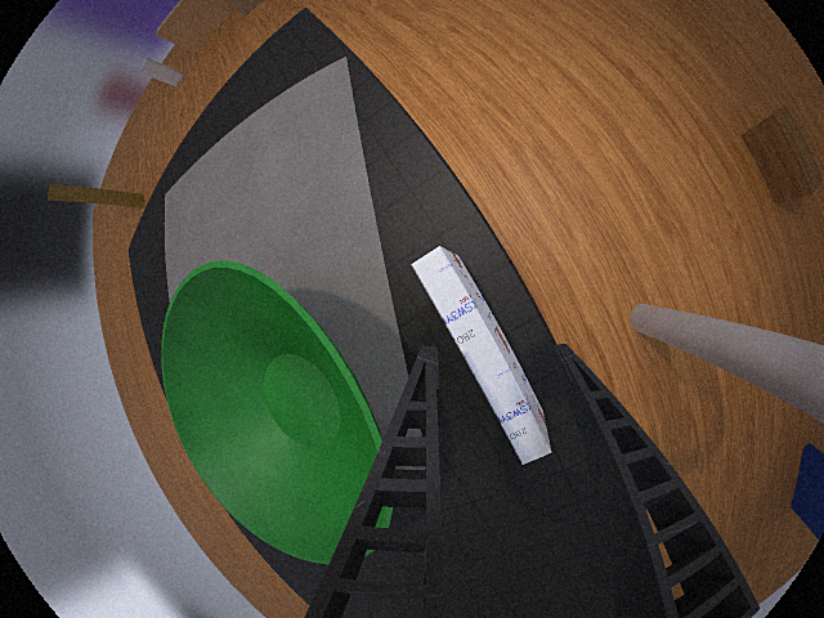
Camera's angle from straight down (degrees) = 19
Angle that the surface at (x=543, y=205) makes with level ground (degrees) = 0
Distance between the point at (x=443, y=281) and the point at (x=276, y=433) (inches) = 8.8
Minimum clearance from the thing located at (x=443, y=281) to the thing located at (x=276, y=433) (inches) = 1.9
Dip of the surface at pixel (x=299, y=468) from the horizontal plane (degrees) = 41
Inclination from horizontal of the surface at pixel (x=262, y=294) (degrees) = 50
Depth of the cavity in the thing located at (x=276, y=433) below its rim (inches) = 2.9
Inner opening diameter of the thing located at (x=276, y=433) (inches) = 9.0
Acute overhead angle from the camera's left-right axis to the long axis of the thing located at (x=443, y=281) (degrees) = 59
